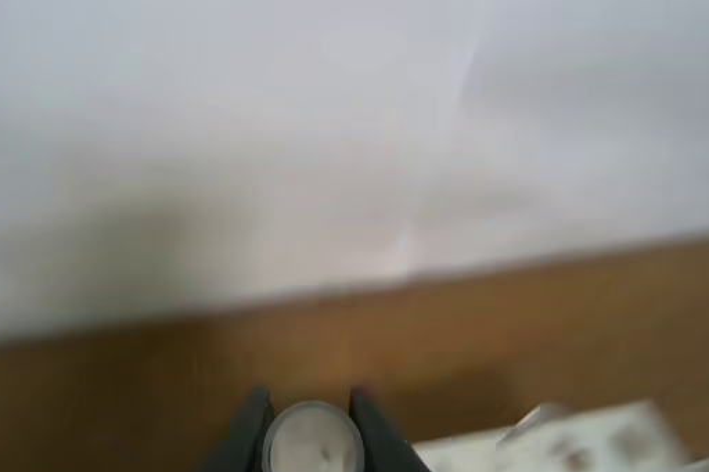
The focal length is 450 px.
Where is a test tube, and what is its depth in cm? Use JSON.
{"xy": [312, 447], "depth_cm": 6.8}
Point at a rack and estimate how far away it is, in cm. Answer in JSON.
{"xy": [582, 440], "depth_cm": 20.2}
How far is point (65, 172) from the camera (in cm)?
21.4
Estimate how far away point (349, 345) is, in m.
0.322
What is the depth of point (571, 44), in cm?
22.3
